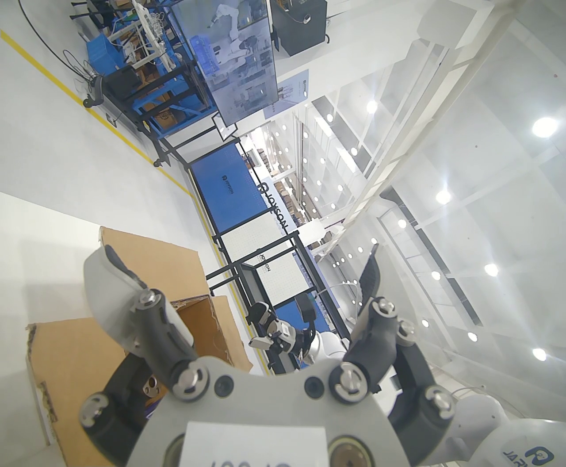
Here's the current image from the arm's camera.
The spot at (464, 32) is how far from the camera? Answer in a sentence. In camera coordinates, the spot at (464, 32) has a depth of 296 cm.
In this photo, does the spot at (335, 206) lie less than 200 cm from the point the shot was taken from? nope
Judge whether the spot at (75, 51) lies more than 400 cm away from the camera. nope
